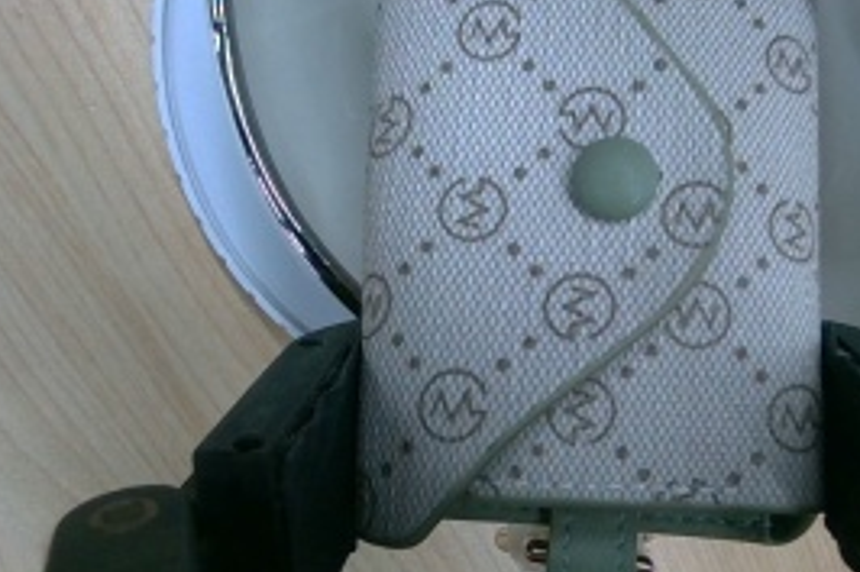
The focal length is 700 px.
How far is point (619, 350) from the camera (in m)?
0.082
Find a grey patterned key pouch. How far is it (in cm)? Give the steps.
Position in the image: (593, 295)
Edges: (370, 263), (816, 263)
Size in the image = 816 − 370 = 446 px
True size ≈ 5.4 cm
Distance = focal length × true size / size in the image = 700 × 5.4 / 446 = 8.5 cm
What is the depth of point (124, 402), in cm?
16.6
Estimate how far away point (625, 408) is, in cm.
8.3
